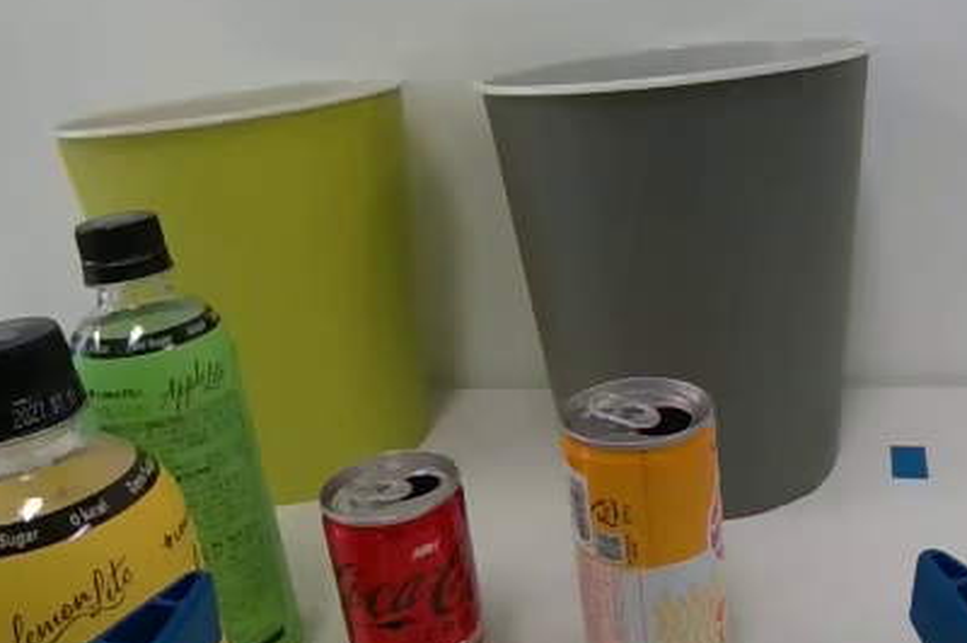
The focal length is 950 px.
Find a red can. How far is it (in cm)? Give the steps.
Position in the image: (400, 545)
Edges: (343, 614), (476, 587)
Size in the image = √((476 - 343)² + (614 - 587)²) = 136 px
Real size ≈ 4.8 cm
Depth = focal length · real size / size in the image = 950 · 4.8 / 136 = 33.5 cm
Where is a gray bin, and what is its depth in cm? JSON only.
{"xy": [716, 218], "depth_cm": 43.2}
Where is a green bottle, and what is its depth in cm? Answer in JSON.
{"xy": [158, 368], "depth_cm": 35.0}
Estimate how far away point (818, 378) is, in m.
0.49
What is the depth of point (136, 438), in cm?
35.2
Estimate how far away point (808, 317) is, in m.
0.47
